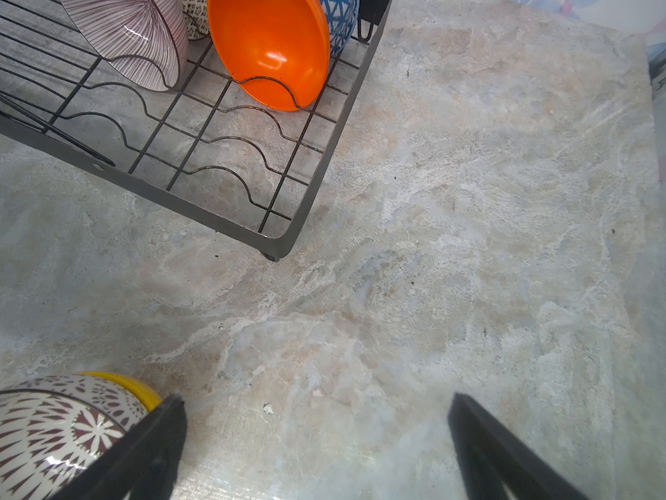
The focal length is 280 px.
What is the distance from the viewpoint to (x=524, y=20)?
0.38 m

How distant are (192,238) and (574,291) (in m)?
0.38

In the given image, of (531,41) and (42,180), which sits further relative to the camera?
(531,41)

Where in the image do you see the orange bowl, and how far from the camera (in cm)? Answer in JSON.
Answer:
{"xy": [269, 56], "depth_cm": 26.8}

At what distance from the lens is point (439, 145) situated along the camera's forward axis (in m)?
0.32

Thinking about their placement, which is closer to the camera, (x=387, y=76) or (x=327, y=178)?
(x=327, y=178)

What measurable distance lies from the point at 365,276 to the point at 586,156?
11.63 inches

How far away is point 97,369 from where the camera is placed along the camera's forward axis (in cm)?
22.2

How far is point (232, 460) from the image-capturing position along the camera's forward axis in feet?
0.72

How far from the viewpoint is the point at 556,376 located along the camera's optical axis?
10.59 inches

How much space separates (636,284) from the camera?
302 mm

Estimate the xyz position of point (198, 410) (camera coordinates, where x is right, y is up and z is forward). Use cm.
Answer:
(-11.2, -12.4, 22.4)

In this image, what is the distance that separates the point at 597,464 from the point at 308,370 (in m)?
0.26

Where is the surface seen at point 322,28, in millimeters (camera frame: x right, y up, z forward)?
(-9, 162, 217)

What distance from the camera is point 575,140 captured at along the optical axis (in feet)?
1.12

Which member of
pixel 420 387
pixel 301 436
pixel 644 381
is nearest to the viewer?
pixel 301 436

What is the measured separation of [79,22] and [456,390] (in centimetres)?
46.7

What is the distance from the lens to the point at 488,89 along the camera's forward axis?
1.133 feet
